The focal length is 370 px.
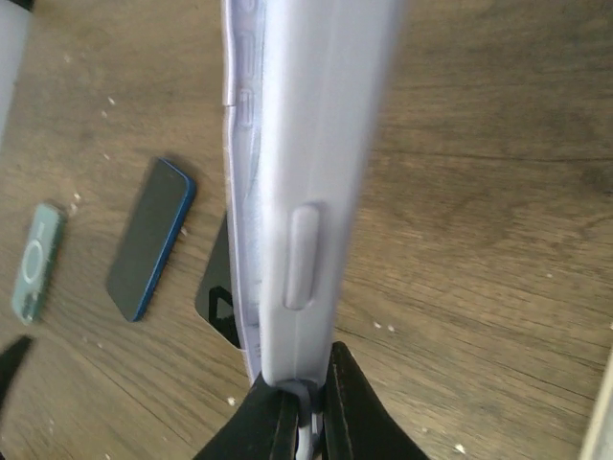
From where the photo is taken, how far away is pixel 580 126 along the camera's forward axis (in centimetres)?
16.9

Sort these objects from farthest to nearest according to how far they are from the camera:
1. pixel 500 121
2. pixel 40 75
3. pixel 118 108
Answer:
pixel 40 75
pixel 118 108
pixel 500 121

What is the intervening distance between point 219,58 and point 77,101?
0.288 meters

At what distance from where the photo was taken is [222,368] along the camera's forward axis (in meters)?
0.277

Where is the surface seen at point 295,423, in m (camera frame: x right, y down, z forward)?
(-0.002, 0.034, 0.065)

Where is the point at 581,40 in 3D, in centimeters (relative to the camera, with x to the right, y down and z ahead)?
(13.1, -8.9, 17.4)

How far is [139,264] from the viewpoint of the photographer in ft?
1.130

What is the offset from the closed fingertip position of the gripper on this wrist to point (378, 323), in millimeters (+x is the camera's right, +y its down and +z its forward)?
(40, 19, 117)

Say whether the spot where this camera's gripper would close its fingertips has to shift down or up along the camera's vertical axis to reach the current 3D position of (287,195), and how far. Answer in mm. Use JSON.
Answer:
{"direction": "up", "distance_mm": 39}

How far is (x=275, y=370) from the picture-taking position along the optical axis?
0.228 feet

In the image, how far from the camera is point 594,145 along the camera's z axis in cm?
16.6

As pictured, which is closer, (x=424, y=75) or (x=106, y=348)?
(x=424, y=75)

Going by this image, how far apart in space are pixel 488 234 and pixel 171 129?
0.979 ft

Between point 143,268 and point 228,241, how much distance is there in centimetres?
10.9

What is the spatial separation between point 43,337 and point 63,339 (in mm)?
54

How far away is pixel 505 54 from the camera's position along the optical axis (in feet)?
0.634

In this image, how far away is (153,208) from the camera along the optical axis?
1.124ft

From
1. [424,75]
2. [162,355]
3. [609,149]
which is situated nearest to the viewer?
[609,149]

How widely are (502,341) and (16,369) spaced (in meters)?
0.312

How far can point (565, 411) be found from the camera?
0.518ft

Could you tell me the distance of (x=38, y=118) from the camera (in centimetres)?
57.7

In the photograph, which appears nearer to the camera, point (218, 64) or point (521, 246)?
point (521, 246)

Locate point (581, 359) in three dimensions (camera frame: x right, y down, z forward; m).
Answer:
(0.118, 0.055, 0.157)

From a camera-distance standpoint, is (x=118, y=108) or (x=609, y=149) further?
(x=118, y=108)

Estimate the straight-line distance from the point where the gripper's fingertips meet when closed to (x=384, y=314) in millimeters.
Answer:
124

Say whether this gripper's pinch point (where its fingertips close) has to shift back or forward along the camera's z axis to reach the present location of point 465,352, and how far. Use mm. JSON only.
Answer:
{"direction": "forward", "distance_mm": 89}

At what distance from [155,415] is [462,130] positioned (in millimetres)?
319
